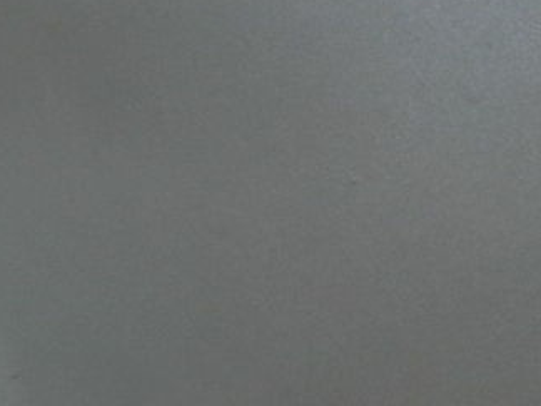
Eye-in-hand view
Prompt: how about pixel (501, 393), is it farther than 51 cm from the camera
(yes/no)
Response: No.

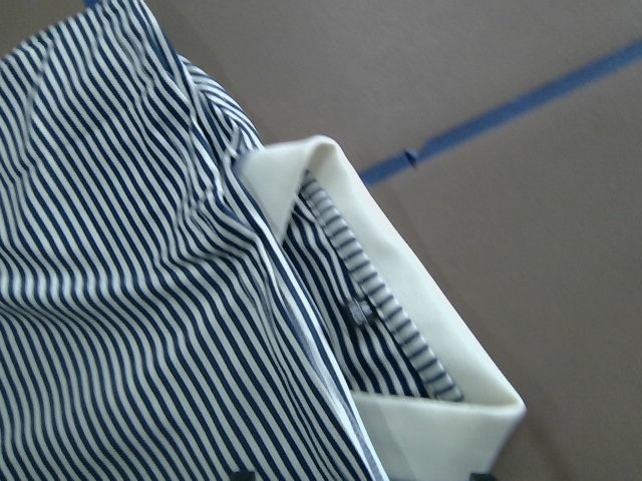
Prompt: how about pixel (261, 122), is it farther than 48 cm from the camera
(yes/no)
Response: No.

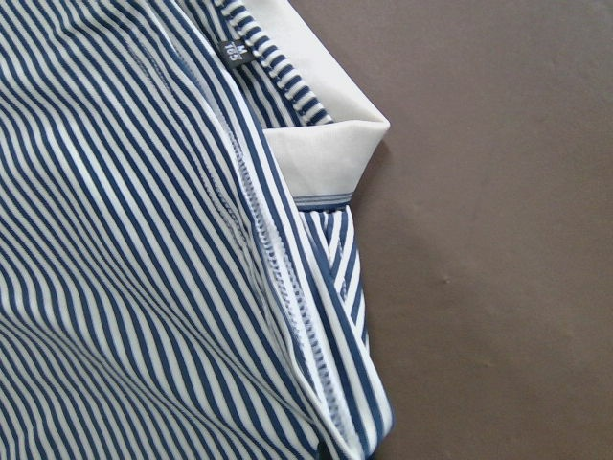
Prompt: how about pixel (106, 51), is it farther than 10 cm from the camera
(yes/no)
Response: Yes.

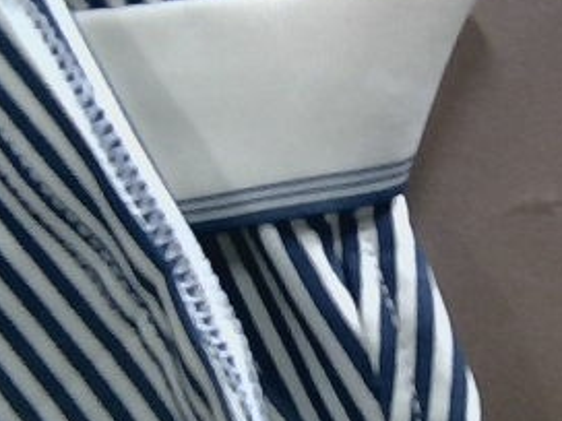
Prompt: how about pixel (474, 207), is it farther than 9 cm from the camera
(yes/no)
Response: Yes.

